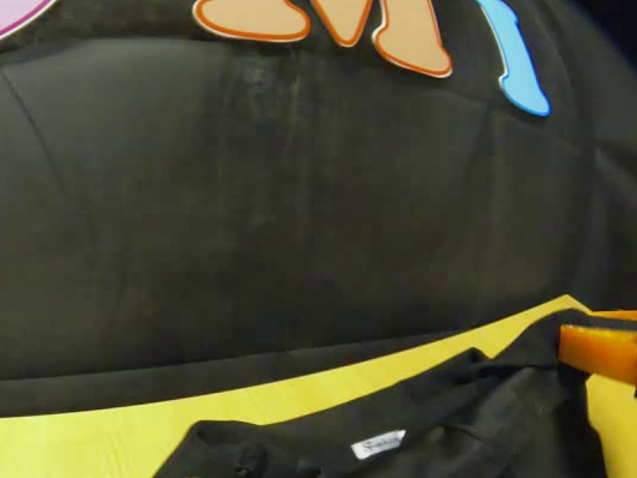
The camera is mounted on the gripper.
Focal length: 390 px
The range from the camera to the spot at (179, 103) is 29 cm.
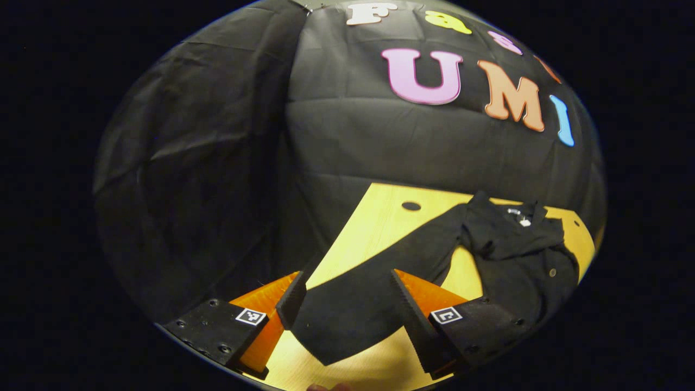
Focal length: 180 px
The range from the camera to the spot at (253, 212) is 51 cm.
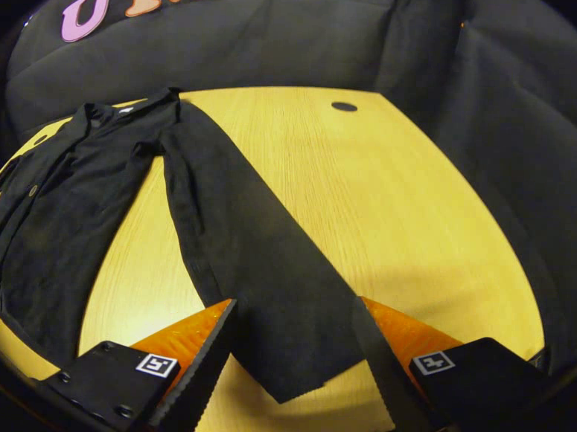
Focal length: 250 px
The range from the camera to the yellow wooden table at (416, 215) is 24 cm.
